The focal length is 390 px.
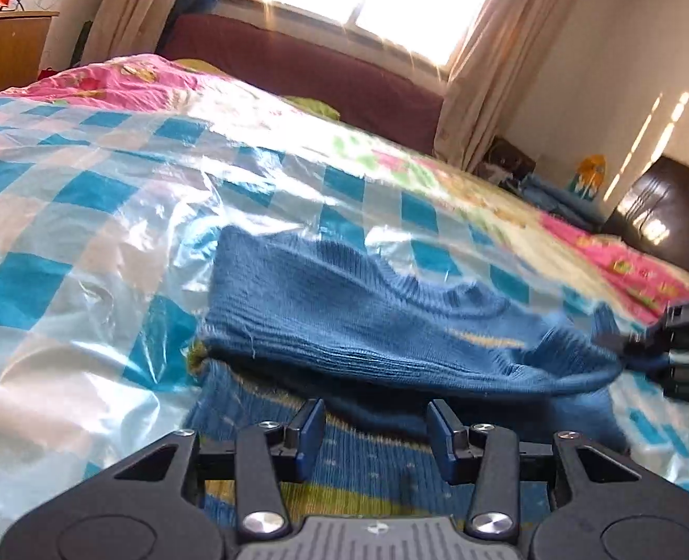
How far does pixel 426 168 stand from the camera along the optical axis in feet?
3.172

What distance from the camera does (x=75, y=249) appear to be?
0.196 m

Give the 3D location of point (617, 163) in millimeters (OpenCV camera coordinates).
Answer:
(1363, -634, 1572)

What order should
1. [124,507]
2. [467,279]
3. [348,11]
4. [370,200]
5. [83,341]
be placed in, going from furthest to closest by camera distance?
[348,11] > [370,200] > [467,279] > [83,341] > [124,507]

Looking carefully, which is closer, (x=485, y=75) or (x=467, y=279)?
(x=467, y=279)

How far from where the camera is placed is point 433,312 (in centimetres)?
31.5

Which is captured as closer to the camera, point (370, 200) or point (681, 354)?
point (681, 354)

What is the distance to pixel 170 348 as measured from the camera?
179mm

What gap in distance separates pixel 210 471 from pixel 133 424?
72 millimetres

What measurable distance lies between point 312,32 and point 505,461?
2339 millimetres

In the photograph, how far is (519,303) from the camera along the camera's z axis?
17.37 inches

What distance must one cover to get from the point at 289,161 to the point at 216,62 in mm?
1807

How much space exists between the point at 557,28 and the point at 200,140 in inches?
96.06

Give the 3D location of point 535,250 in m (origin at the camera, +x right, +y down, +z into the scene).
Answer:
(0.403, -0.068, 0.757)

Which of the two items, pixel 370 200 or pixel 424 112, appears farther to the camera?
pixel 424 112

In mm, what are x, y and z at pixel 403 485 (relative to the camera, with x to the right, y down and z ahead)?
(26, 96, 163)

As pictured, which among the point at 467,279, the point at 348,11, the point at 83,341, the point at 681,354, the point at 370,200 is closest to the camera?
the point at 83,341

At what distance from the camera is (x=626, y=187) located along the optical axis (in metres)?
1.484

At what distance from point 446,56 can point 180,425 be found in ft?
8.235

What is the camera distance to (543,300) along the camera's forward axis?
456 millimetres

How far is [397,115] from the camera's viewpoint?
1986 mm

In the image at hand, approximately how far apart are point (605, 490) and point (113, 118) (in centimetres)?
56.8

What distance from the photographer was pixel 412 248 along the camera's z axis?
1.424 ft
